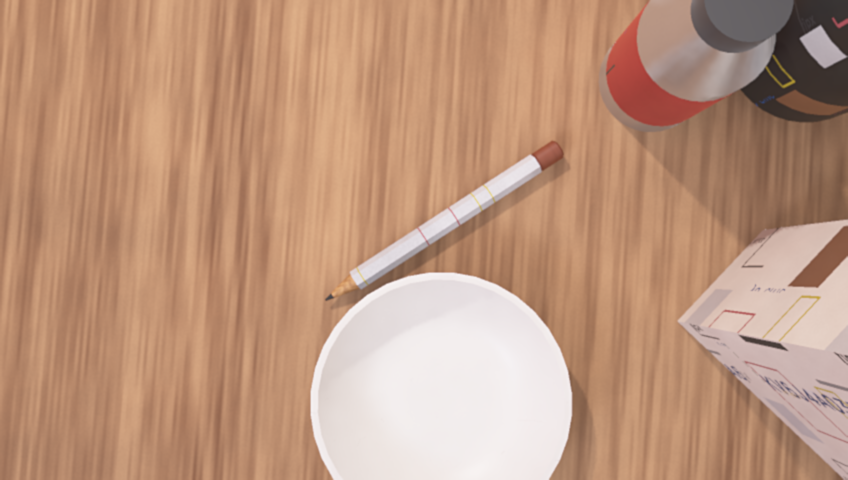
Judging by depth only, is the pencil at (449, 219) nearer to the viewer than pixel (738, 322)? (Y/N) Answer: N
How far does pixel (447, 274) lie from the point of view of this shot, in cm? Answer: 33.2
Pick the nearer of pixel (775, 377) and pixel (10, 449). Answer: pixel (775, 377)
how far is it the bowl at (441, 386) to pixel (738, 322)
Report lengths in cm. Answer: 13.4
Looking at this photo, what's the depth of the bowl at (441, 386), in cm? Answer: 35.2
